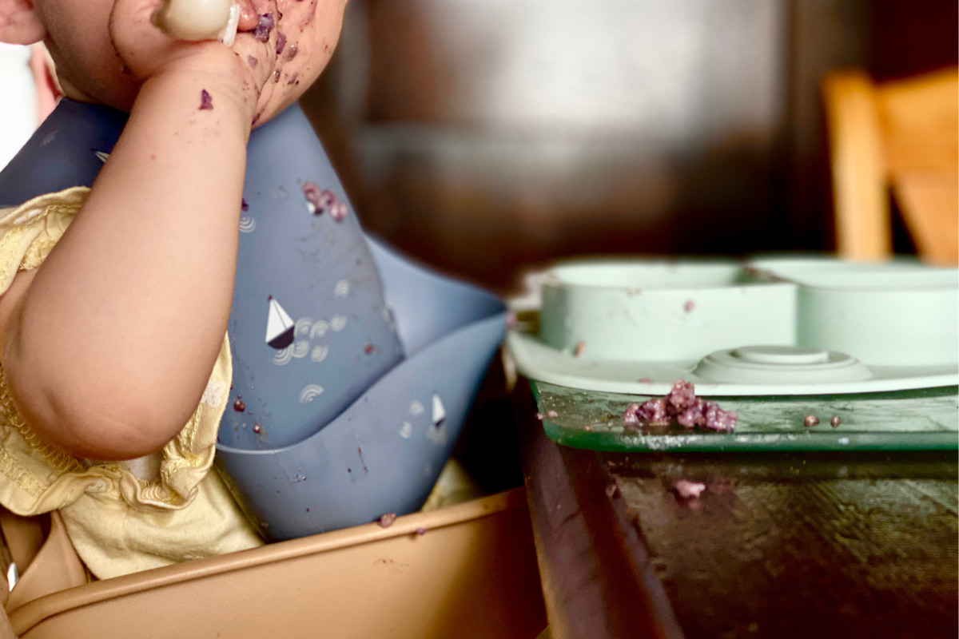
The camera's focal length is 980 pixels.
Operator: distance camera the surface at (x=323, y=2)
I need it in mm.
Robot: Maybe 421mm.
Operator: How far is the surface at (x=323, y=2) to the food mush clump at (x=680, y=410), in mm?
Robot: Looks like 228mm.
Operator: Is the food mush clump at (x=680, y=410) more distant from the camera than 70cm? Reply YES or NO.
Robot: NO
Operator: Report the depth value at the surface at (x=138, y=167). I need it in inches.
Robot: Looks like 13.6in.
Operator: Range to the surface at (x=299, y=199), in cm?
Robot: Approximately 46.9cm.
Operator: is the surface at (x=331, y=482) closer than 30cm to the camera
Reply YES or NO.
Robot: NO
